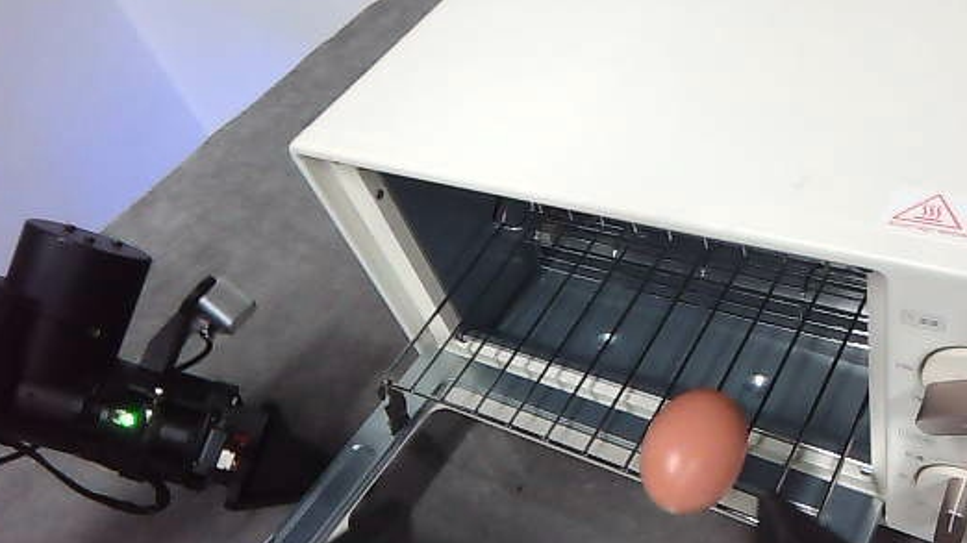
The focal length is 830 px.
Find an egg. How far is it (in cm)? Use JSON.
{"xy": [691, 453], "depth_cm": 36.4}
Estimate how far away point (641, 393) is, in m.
0.44
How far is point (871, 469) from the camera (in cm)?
36.9
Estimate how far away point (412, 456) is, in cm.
52.7
